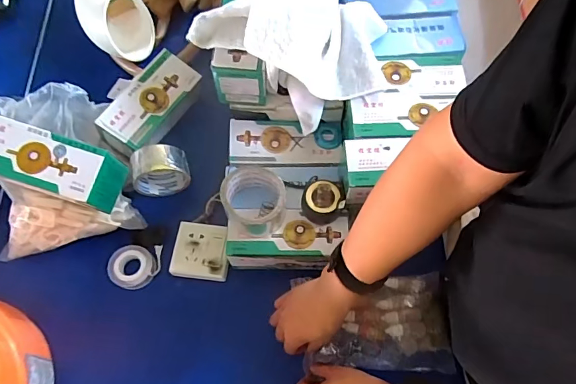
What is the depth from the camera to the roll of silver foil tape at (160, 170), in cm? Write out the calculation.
Edge pixels: (130, 170), (189, 170)
Real size across the view ≈ 9.6 cm
Apparent size = 189 - 130 = 59 px
Focal length ≈ 410 px
Depth = focal length * real size / apparent size = 410 * 9.6 / 59 = 66.7 cm
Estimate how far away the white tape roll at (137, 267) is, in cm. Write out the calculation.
Edge pixels: (106, 267), (160, 267)
Real size across the view ≈ 8.3 cm
Apparent size = 160 - 106 = 54 px
Depth = focal length * real size / apparent size = 410 * 8.3 / 54 = 63.0 cm
